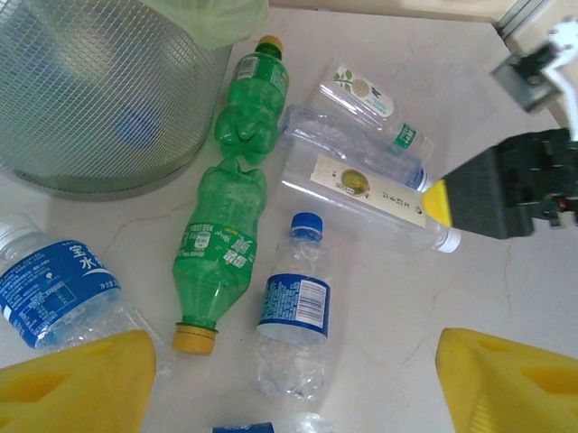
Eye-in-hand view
Which way should the camera turn, right or left, for the white cap at (16, 225) to leave the frame before whatever is at the centre of the current view does? Right.
Scanning the photo from right to left, which object comes up first: the white cap at (16, 225) or the green bottle at (215, 257)? The green bottle.
